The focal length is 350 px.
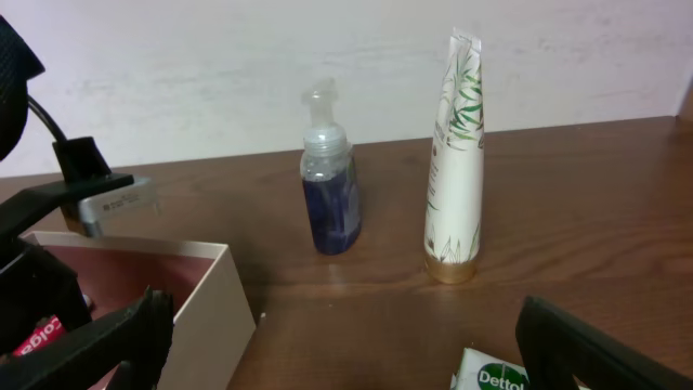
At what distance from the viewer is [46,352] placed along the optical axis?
2.42 inches

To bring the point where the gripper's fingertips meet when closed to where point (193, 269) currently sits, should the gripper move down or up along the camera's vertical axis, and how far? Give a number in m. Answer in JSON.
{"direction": "down", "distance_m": 0.024}

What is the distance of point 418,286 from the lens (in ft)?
1.058

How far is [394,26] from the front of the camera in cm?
50.1

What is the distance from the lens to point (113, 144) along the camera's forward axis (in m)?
0.595

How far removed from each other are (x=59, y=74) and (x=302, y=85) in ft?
1.229

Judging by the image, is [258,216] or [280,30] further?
[280,30]

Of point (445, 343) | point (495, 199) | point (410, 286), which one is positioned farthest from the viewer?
point (495, 199)

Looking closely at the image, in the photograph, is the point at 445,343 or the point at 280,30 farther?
the point at 280,30

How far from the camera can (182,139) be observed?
0.591 m

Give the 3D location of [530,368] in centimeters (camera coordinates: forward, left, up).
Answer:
(8.9, -4.8, -4.5)

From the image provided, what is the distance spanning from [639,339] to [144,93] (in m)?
0.663

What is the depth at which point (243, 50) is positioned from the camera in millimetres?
517

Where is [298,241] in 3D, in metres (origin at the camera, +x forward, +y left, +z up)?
(0.399, 0.051, -0.054)

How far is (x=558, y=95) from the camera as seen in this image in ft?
1.833

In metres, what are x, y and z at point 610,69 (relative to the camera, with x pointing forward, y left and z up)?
(0.537, -0.412, 0.191)

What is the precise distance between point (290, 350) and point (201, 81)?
43.4 centimetres

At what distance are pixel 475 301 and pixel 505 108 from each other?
0.384 m

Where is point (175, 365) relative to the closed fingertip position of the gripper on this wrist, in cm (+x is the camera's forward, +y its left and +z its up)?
(9.8, 9.2, -6.0)

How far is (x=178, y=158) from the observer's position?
0.610 metres

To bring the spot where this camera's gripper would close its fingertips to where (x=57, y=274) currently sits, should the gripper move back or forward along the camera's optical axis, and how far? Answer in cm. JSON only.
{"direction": "forward", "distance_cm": 6.5}

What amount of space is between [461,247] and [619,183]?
28.1 centimetres

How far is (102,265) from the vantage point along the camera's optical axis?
29.3 centimetres

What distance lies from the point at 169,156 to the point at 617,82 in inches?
29.36

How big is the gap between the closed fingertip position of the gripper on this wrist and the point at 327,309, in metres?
0.227

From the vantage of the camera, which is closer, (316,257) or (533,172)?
(316,257)

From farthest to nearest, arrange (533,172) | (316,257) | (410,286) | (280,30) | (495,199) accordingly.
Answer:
(280,30) > (533,172) > (495,199) > (316,257) > (410,286)
